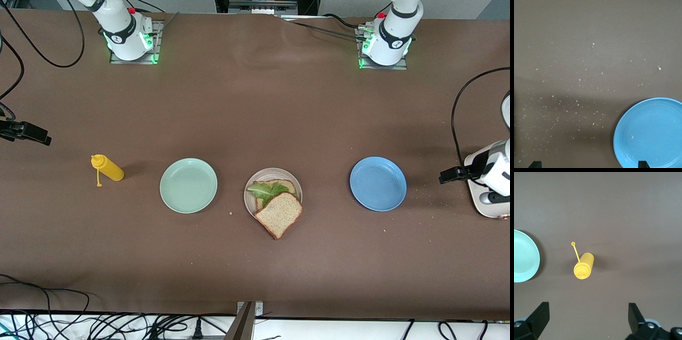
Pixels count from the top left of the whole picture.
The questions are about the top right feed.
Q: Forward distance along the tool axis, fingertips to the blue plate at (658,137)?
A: 215 millimetres
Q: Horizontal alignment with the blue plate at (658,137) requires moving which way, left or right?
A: right
